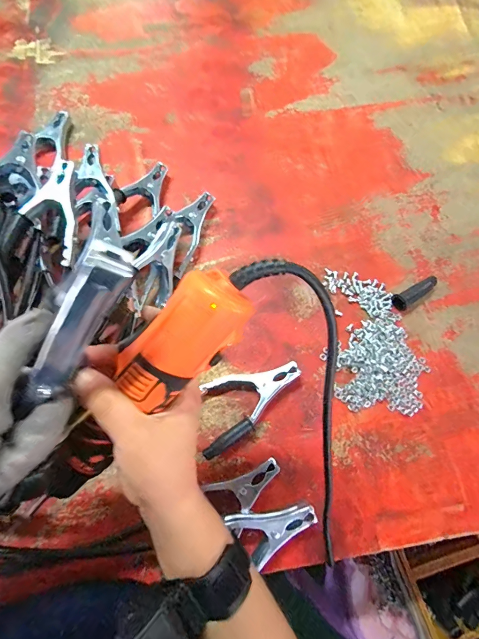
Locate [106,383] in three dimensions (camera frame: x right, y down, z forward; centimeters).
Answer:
(-8.5, 4.1, 22.5)

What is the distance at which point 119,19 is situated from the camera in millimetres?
631

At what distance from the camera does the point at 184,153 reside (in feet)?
1.787

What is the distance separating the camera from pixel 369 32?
610 millimetres

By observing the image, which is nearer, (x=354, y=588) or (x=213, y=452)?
(x=213, y=452)

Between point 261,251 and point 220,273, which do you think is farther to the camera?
point 261,251

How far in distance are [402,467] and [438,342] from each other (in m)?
0.163

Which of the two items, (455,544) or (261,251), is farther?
(455,544)

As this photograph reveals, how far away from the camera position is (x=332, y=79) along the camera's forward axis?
0.585 m

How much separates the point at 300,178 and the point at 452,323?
292 mm

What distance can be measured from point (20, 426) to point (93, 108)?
1.810 ft

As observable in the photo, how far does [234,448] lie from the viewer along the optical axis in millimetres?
405

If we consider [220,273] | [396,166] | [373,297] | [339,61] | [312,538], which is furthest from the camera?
[339,61]

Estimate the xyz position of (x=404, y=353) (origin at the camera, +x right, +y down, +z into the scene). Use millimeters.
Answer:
(205, 43, 437)

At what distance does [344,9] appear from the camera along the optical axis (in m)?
0.621

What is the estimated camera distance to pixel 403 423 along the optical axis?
0.412m

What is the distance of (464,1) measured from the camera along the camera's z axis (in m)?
0.644

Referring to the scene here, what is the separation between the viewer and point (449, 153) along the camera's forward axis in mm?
537

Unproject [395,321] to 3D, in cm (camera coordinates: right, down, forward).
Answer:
(20.1, 0.2, 44.9)

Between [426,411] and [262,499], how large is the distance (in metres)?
0.219

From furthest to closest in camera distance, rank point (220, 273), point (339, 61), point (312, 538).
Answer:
point (339, 61)
point (312, 538)
point (220, 273)

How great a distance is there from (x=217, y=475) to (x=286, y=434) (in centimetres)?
9.0

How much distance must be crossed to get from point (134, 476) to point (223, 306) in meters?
0.128
